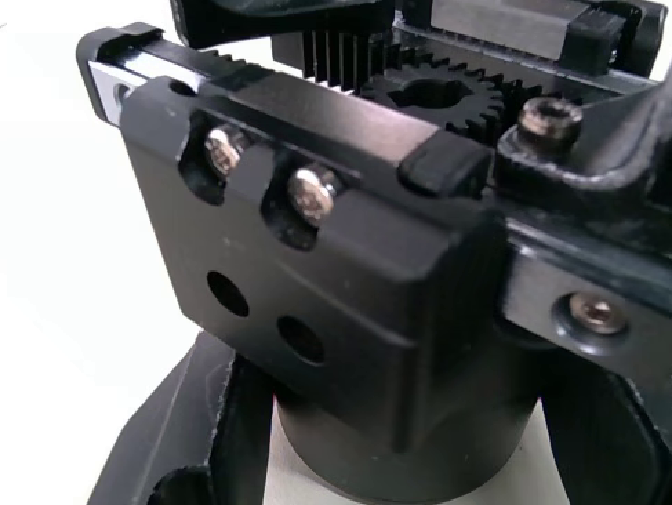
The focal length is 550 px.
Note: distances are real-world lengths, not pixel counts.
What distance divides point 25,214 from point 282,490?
103 millimetres

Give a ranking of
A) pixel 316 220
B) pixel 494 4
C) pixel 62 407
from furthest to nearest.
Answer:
pixel 62 407 → pixel 494 4 → pixel 316 220

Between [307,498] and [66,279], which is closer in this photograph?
[307,498]

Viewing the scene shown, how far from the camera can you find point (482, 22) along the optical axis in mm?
70

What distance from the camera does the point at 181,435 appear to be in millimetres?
60

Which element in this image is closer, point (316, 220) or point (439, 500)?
point (316, 220)

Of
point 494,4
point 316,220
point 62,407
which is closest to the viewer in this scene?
point 316,220

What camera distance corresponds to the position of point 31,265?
13.1cm

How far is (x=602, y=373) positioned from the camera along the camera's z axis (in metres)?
0.065

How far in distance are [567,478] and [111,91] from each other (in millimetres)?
82

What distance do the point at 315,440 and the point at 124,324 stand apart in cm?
5.8

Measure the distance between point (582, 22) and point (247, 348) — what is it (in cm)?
5.6

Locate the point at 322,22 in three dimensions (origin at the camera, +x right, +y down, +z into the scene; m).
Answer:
(-0.002, -0.031, 0.074)

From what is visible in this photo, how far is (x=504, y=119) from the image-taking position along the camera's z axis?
62 mm

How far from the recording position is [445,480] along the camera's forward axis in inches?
3.23

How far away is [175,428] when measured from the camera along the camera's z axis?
6.1cm

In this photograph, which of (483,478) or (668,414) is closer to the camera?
(668,414)

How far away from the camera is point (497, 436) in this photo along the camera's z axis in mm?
75

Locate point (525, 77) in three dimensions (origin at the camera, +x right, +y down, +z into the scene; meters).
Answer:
(0.023, -0.021, 0.064)

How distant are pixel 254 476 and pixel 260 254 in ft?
0.115

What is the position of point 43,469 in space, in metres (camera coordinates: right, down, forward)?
(-0.052, 0.039, 0.095)

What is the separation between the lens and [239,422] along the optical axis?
0.065 m
